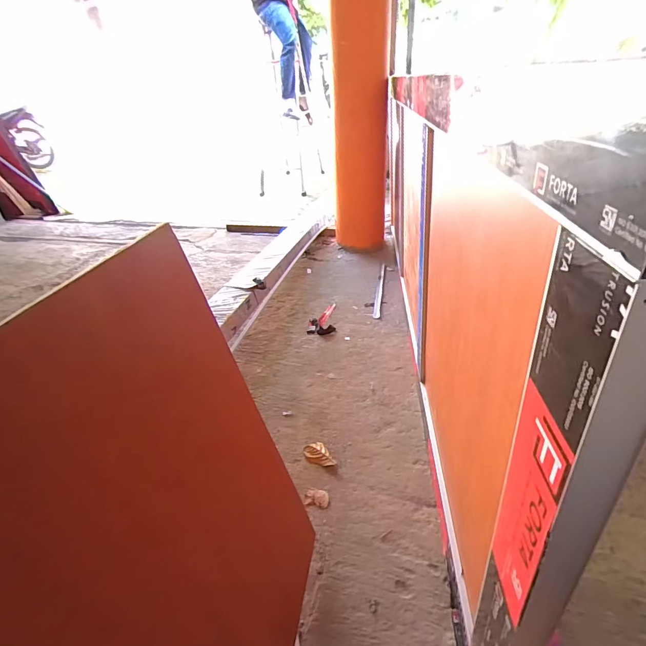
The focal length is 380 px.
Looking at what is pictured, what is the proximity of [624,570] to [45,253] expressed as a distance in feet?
8.297

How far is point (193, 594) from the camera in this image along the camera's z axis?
40.9cm

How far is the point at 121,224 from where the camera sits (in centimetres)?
250.0

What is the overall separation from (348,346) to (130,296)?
958 mm

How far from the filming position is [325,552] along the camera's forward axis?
74.7cm

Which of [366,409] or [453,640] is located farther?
[366,409]

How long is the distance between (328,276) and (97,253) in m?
1.270

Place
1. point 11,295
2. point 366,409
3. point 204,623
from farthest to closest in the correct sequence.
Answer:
point 11,295 → point 366,409 → point 204,623

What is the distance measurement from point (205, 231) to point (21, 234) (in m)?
1.135

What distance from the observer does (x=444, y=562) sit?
2.370 feet

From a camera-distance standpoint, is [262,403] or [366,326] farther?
[366,326]

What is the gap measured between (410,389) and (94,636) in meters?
0.930

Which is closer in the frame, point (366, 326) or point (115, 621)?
point (115, 621)

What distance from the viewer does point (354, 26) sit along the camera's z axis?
1485mm

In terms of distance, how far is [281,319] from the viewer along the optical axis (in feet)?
4.722

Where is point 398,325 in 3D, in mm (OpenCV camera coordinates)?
(276, 8, 1391)

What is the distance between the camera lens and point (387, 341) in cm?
132.1

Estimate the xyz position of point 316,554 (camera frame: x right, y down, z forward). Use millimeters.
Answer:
(-13, 450, 740)

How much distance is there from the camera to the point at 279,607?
1.786 ft

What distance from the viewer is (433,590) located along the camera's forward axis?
687 mm

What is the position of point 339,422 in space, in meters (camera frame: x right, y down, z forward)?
(0.043, 0.266, 1.021)

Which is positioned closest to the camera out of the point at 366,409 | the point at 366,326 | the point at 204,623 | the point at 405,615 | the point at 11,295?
the point at 204,623

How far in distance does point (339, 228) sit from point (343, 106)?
0.531 metres
